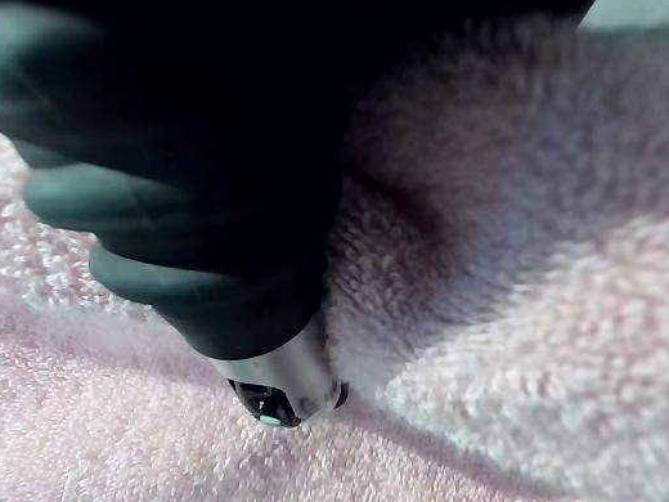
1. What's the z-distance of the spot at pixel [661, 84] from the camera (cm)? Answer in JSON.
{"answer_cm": 7.0}
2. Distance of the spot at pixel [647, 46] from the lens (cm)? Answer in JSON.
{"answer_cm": 6.7}
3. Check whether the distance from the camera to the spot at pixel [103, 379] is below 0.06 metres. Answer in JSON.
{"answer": false}
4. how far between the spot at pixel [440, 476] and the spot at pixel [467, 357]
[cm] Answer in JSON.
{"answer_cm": 6.2}
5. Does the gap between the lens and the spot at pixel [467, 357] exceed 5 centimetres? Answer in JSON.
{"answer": true}
